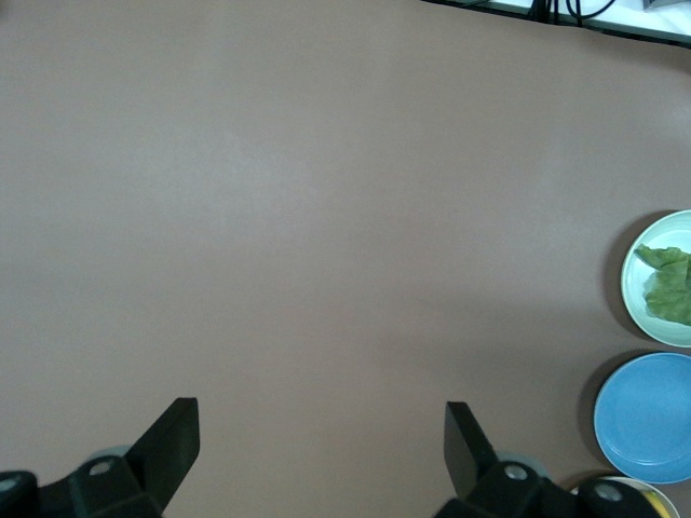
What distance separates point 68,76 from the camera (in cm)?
60.7

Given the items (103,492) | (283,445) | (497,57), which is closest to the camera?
(103,492)

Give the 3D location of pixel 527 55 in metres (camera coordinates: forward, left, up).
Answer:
(0.599, -0.258, 0.300)

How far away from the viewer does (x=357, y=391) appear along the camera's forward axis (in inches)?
24.93

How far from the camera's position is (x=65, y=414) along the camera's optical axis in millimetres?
641

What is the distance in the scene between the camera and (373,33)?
1.965 ft

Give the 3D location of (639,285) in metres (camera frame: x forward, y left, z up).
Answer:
(0.607, -0.425, -0.032)

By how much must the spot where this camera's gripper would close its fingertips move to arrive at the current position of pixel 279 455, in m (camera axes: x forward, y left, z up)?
(0.477, 0.097, -0.234)

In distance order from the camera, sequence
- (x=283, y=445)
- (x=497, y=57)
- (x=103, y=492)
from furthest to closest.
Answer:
(x=283, y=445) > (x=497, y=57) > (x=103, y=492)

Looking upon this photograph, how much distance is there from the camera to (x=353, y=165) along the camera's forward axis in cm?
61.1

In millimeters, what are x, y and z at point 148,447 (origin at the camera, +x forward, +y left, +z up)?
(116, 56, -52)

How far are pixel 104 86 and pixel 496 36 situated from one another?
1.885 ft

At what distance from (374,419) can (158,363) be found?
34.0 centimetres

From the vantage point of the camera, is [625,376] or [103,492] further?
[625,376]

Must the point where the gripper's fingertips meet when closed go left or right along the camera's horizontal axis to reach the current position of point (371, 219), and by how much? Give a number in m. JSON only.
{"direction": "right", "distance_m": 0.044}

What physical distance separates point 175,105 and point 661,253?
0.74 m

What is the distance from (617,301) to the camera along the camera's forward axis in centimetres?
61.9

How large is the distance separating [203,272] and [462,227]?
39.0 centimetres

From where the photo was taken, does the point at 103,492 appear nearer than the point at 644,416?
Yes

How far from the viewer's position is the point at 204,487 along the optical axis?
0.65 meters

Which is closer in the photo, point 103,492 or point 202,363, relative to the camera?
point 103,492

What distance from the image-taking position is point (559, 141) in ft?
1.99

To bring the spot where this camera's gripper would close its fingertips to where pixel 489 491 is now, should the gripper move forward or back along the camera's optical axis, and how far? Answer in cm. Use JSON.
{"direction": "back", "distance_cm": 6.7}

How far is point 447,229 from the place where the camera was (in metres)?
0.62

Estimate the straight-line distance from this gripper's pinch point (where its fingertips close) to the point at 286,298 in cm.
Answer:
46.8

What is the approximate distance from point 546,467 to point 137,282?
684 mm

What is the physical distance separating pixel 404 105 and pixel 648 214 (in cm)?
39.3
